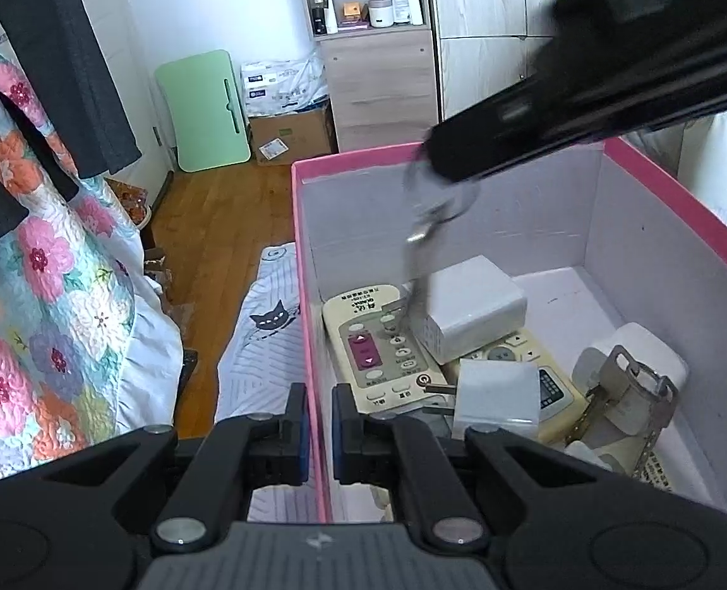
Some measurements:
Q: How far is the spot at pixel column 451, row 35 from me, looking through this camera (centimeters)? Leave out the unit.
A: 160.9
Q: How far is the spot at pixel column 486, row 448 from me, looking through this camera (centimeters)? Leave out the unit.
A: 8.2
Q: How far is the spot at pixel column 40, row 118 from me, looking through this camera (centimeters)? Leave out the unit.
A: 65.9
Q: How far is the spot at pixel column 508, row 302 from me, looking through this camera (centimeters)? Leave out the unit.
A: 24.1
